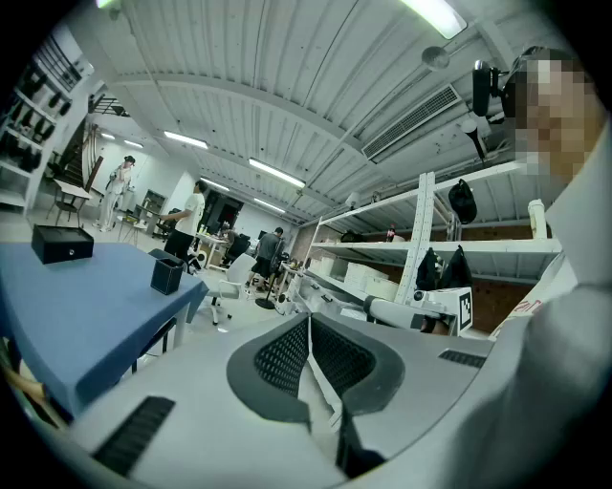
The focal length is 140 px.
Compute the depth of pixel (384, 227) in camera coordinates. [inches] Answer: 69.8
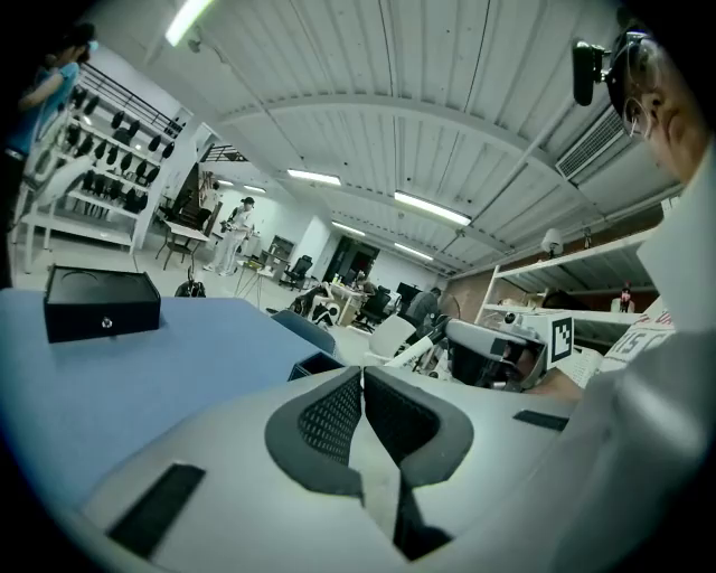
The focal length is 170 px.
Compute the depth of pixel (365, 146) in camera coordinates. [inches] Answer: 80.8
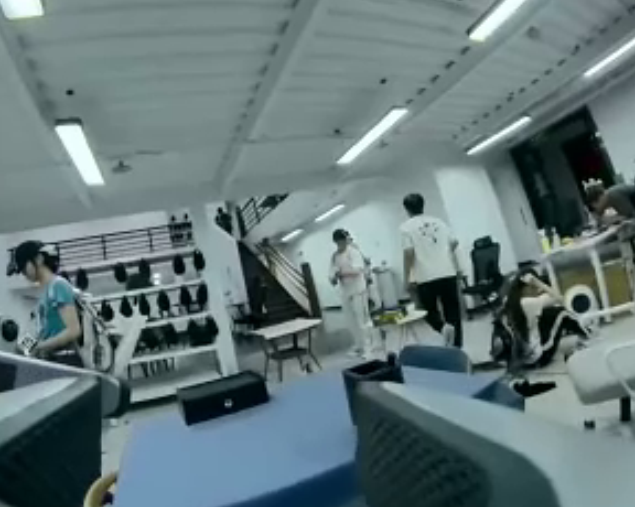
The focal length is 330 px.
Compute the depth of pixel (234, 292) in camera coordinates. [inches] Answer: 224.8
